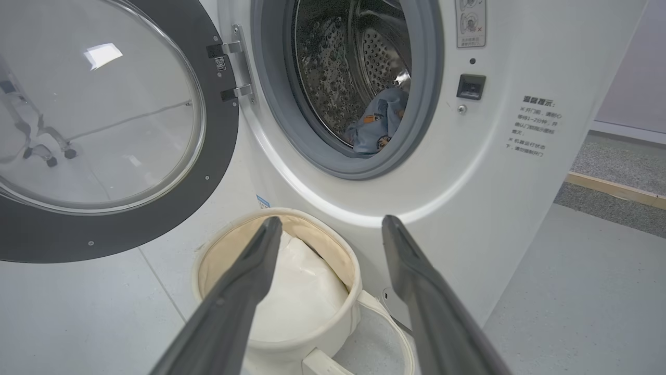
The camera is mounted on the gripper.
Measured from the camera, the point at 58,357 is 50.0 cm away.
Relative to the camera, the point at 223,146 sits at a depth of 53.4 cm.
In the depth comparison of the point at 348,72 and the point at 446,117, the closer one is the point at 446,117.
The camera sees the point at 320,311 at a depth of 46.7 cm.
